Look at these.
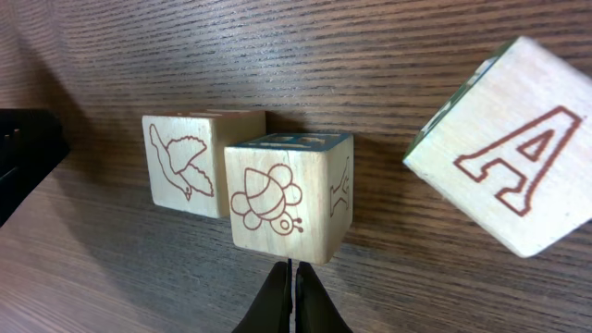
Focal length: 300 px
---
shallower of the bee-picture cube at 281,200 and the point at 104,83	bee-picture cube at 281,200
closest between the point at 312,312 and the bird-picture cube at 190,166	point at 312,312
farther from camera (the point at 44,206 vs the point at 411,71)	point at 44,206
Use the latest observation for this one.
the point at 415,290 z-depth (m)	0.10
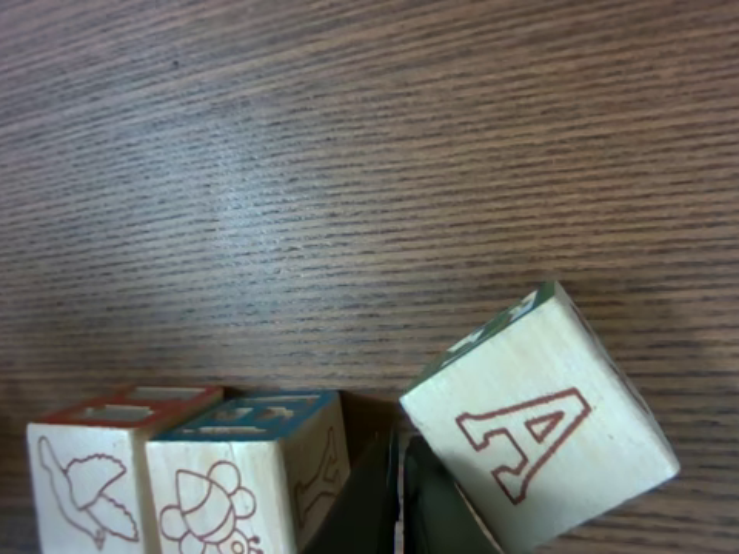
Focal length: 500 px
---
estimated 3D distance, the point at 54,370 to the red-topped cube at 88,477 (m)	0.06
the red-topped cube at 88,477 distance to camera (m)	0.10
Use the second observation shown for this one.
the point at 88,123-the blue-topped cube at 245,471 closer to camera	blue-topped cube at 245,471
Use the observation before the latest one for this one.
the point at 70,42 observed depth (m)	0.15
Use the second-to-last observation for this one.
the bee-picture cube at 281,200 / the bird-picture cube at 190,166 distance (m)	0.03
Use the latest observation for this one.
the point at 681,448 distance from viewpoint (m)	0.09
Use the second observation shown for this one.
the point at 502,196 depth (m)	0.10
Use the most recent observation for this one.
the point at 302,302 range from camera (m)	0.12
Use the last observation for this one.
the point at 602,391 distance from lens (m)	0.07
